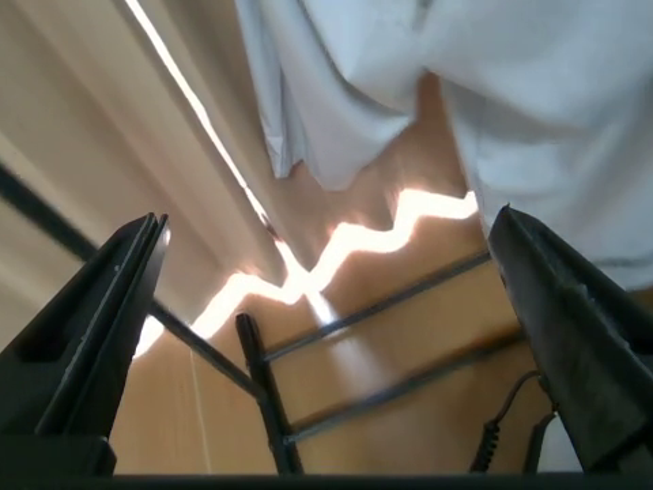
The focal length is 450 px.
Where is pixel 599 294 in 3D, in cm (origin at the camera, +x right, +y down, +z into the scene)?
(7.0, 1.3, 12.1)

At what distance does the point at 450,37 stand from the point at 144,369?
92.2cm

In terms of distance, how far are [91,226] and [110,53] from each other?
277mm

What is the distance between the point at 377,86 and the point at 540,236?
1.047ft

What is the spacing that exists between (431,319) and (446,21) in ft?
2.08

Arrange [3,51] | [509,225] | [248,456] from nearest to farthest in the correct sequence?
[509,225] < [3,51] < [248,456]

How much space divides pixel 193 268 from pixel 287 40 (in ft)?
1.76

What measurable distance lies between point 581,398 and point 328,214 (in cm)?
77.2

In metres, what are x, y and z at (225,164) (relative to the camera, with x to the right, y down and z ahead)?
(-0.163, -0.127, 0.689)

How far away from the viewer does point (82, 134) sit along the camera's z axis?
600 millimetres

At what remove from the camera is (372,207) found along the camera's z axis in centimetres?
89.2

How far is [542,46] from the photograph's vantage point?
29.4cm

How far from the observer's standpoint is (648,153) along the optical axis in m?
0.36

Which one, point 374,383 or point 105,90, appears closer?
point 105,90

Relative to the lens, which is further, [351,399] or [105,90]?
[351,399]

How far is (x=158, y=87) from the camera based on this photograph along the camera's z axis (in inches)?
22.12

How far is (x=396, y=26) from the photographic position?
36.9cm

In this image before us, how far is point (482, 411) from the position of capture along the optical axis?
0.76m

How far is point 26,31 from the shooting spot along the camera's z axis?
49.8 centimetres

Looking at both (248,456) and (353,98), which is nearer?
(353,98)

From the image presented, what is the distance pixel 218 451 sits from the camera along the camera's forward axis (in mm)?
830

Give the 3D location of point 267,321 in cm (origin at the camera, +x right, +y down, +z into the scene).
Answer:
(-13.3, 16.5, 94.6)

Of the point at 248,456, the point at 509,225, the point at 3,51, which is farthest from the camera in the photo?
the point at 248,456
